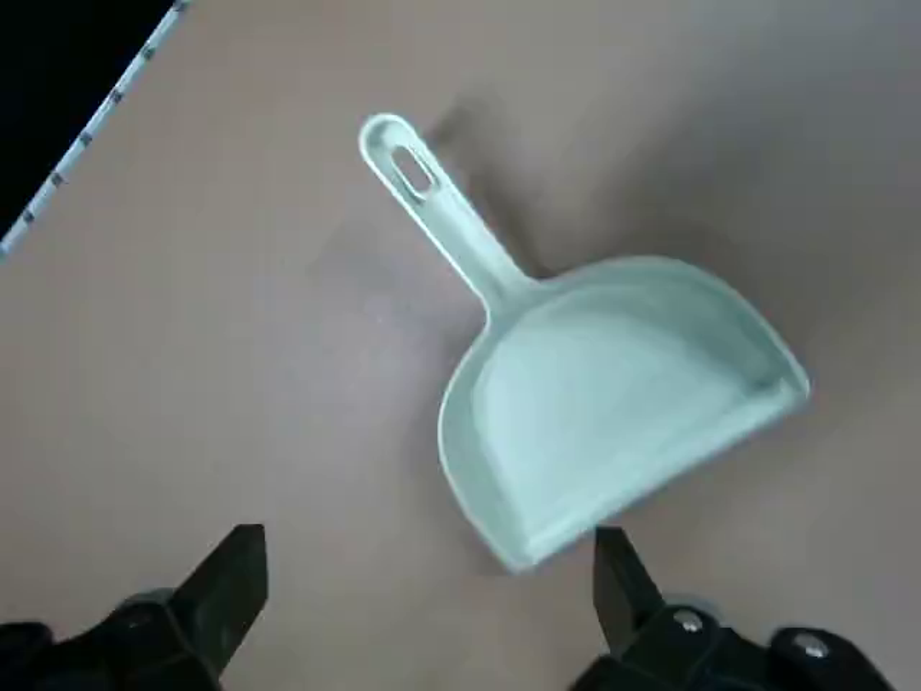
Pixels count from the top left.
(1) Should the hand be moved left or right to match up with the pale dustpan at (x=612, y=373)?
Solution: With respect to the fingers, the pale dustpan at (x=612, y=373) is located on the right.
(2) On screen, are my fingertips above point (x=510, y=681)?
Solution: Yes.
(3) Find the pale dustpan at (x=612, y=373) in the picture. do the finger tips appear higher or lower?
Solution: The finger tips are lower in the picture.
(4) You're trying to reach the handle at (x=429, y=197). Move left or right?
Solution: To reach the handle at (x=429, y=197), the hand has to go left.
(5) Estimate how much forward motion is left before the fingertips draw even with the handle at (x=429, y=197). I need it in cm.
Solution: The approach depth from the fingertips to the handle at (x=429, y=197) is about 19.3 cm.
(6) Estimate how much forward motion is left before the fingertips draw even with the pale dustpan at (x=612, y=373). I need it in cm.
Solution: Looking down the gripper's axis, the fingertips are behind the pale dustpan at (x=612, y=373) by 23.4 cm.
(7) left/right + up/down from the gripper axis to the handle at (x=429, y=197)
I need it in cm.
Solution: In the gripper's frame, pointing the fingers straight at the handle at (x=429, y=197) calls for a shift of 1.5 cm left and 12.0 cm up.
